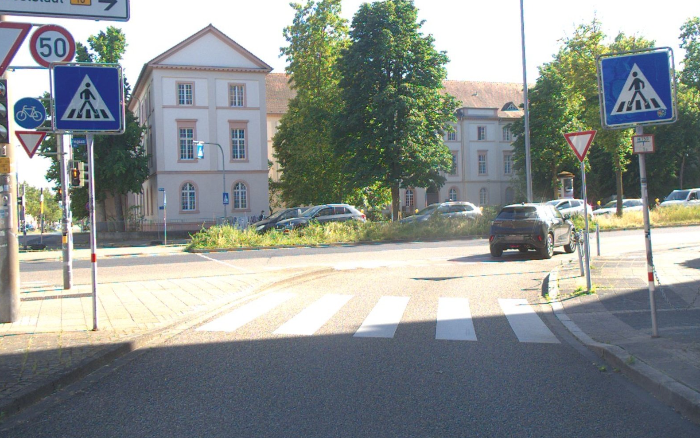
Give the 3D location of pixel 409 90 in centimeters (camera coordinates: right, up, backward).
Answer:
(424, 875, -5100)

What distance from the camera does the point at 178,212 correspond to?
2200 inches

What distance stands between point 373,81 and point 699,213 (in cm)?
2373

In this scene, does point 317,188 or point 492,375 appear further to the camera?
point 317,188

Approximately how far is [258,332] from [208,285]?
18.2 feet

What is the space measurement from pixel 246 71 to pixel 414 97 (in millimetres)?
15194

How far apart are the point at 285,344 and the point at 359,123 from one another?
1749 inches

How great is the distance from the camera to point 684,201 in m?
47.1

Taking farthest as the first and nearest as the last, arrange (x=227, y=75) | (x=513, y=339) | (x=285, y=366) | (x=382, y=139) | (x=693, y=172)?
(x=693, y=172) > (x=227, y=75) > (x=382, y=139) > (x=513, y=339) > (x=285, y=366)

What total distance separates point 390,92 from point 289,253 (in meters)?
27.3

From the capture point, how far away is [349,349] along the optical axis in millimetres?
7982

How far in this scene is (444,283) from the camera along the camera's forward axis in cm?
1451

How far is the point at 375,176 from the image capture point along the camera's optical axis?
50790 mm

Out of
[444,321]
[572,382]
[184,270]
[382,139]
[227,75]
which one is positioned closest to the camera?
[572,382]

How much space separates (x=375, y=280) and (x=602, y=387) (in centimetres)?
881

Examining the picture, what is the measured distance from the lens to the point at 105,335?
27.6 ft

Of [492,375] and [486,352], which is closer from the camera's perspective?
[492,375]

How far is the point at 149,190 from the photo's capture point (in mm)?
63256

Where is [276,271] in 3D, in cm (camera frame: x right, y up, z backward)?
(-172, -118, -1682)

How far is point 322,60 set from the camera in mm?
59976

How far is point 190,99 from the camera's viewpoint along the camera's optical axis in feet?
203

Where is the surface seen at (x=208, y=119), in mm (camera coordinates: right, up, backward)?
(-11244, 7539, -56732)

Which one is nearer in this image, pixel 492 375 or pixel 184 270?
pixel 492 375
